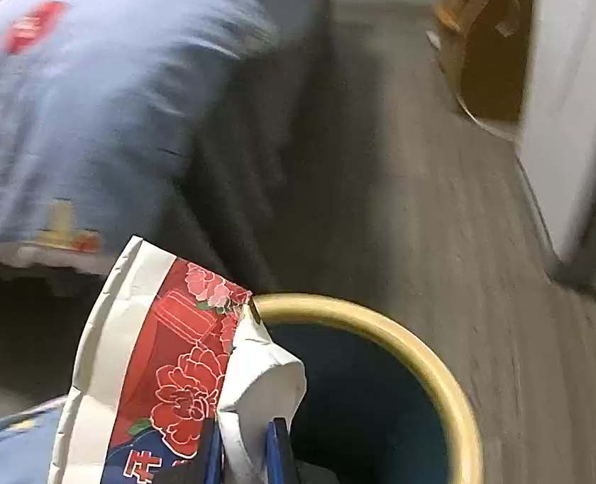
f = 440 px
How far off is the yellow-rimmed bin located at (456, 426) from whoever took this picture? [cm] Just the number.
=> 25.5
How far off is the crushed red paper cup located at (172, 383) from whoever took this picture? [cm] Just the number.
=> 12.6
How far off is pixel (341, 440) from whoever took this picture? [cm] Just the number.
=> 41.6
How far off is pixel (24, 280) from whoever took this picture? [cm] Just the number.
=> 77.2
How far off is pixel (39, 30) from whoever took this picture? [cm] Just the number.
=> 34.4
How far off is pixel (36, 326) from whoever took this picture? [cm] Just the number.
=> 68.3
